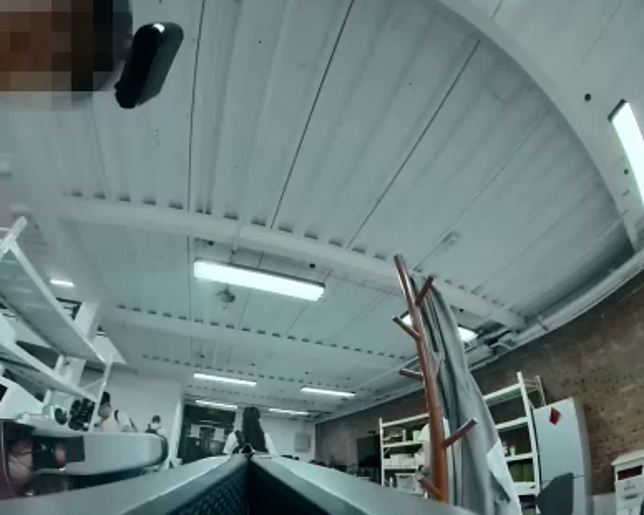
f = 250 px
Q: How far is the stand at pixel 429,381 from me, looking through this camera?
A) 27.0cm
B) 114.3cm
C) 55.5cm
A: C) 55.5cm
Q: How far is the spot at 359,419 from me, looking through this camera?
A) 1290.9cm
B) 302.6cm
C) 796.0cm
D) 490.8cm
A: D) 490.8cm
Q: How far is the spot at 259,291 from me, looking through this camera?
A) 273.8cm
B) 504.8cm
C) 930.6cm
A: A) 273.8cm
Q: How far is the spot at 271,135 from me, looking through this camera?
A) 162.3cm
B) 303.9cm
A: A) 162.3cm
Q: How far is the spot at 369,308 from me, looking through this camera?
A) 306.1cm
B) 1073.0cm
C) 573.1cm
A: A) 306.1cm
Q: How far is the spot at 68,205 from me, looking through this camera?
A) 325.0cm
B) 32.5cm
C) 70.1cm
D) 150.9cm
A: D) 150.9cm
